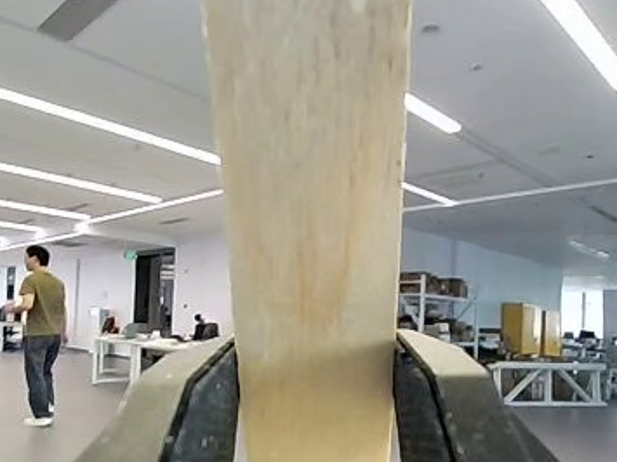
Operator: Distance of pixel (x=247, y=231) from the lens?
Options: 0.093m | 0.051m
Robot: 0.093m
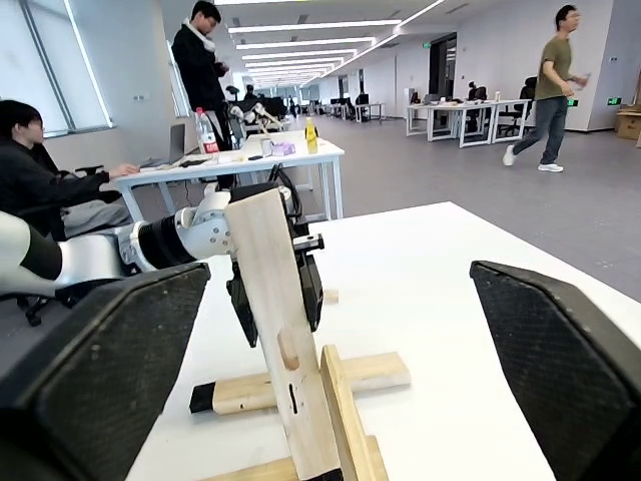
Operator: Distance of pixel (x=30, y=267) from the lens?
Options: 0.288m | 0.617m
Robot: 0.288m
